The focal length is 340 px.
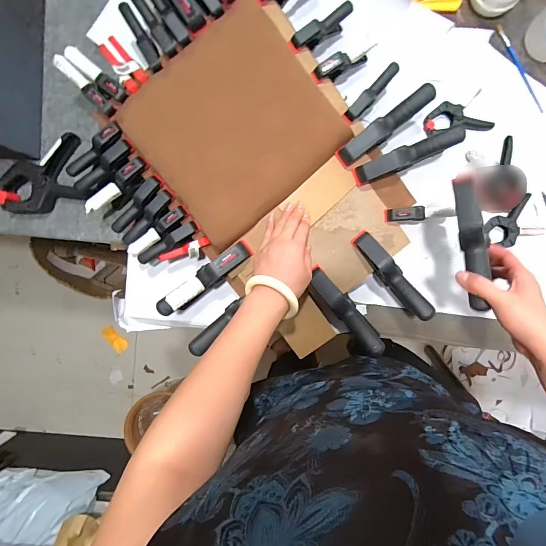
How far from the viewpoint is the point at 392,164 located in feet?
1.678

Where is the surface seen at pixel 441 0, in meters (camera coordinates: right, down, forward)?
(0.290, -0.467, 0.559)

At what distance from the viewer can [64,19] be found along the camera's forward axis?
2.063 feet

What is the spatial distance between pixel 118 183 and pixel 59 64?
187 millimetres

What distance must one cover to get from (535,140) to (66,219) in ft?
2.781

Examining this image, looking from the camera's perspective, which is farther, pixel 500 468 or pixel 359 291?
pixel 359 291

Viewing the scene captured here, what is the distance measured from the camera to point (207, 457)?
33.1 centimetres

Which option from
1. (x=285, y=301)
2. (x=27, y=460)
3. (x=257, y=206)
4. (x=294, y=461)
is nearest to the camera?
(x=294, y=461)

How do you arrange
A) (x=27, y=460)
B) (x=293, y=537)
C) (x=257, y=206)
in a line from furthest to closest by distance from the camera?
(x=27, y=460)
(x=257, y=206)
(x=293, y=537)

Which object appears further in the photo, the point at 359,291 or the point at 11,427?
the point at 11,427

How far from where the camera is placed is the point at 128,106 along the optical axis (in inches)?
20.75

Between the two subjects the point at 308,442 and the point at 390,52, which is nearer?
the point at 308,442

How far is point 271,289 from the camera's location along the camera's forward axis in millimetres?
454

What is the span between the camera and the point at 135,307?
652mm

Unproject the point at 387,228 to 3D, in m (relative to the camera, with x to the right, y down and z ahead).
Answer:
(0.193, -0.073, 0.552)

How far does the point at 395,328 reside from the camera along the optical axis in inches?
23.54

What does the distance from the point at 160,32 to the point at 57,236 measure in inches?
15.16

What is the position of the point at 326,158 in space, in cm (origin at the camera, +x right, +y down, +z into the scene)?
(8.7, -18.3, 53.6)

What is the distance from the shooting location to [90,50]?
609 millimetres

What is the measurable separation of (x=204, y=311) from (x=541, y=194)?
649 millimetres

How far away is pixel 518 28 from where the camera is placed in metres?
0.568

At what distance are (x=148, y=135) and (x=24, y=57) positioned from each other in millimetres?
277

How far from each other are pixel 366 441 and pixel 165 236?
461 millimetres
